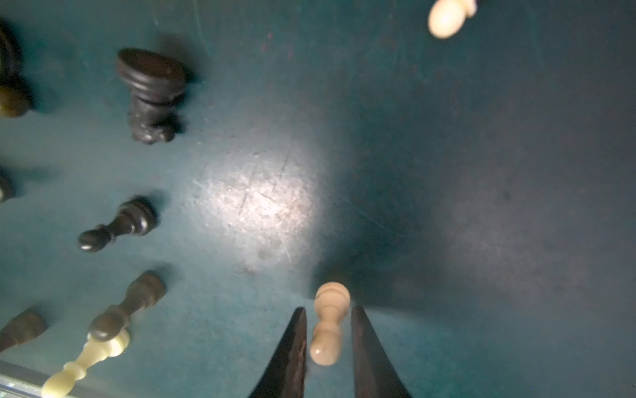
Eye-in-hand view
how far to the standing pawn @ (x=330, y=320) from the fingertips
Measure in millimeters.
11 mm
